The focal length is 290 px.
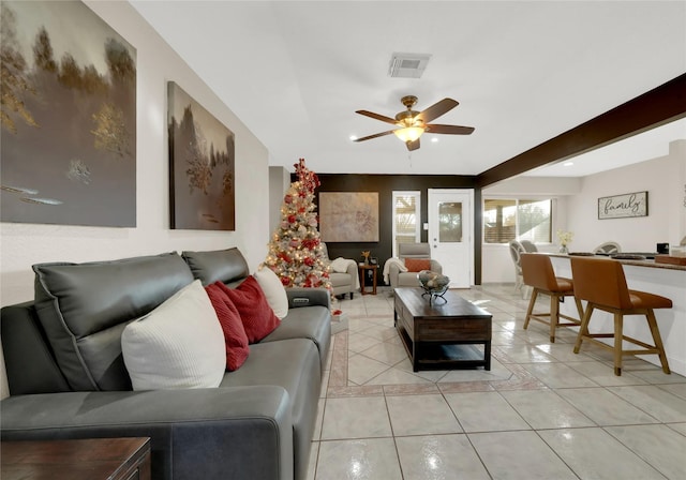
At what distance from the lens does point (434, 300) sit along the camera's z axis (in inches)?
115

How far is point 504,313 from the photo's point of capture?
165 inches

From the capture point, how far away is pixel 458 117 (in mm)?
3469

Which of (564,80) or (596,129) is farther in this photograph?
(596,129)

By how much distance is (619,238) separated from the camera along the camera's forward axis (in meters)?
5.59

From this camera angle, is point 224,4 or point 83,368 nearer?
point 83,368

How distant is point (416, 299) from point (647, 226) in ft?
16.5

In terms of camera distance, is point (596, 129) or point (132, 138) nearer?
point (132, 138)

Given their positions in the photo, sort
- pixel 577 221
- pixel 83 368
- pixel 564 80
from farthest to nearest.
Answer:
pixel 577 221, pixel 564 80, pixel 83 368

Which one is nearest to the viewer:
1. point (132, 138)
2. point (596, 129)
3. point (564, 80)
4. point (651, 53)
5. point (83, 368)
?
point (83, 368)

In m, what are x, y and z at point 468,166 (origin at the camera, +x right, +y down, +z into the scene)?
(2.43, -1.42, 5.62)

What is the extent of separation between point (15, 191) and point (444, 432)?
2.28 m

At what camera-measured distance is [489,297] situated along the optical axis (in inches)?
207

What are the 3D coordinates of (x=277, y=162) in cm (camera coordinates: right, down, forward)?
(-116, -137, 513)

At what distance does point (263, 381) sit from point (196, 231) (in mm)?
1482

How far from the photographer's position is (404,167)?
5797mm

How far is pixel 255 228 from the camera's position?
3777mm

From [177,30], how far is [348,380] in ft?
8.94

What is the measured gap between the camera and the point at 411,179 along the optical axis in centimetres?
626

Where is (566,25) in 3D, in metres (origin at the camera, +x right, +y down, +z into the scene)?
(1.49, -1.43, 1.94)

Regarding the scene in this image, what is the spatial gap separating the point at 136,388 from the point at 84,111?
1194 millimetres

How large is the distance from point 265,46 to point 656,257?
373 centimetres

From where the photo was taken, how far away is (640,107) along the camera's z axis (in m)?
2.66
